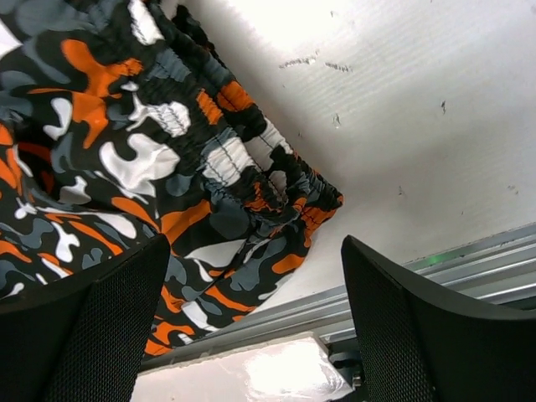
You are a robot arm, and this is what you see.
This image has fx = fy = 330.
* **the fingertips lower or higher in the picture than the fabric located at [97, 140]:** lower
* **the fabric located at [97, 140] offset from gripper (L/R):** 0.077 m left
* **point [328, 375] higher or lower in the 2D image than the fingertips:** lower
